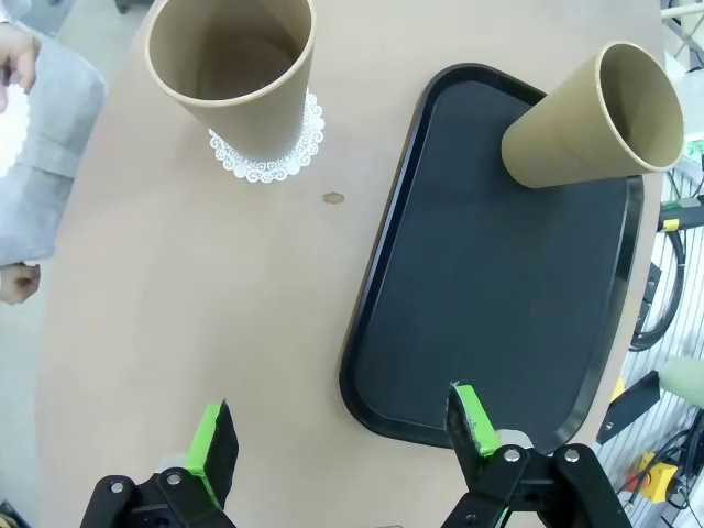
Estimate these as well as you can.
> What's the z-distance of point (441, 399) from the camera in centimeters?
about 33.4 centimetres
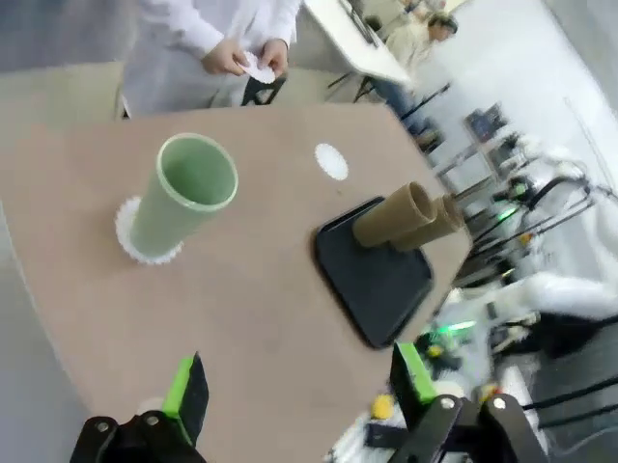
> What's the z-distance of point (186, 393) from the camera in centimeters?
about 10.8 centimetres
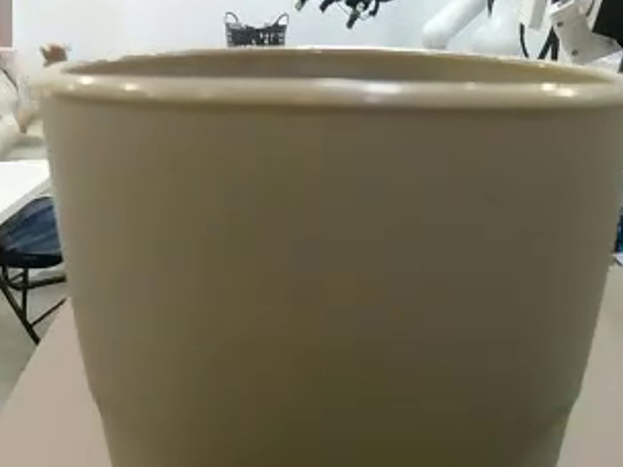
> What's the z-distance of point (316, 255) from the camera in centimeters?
about 6.2 centimetres
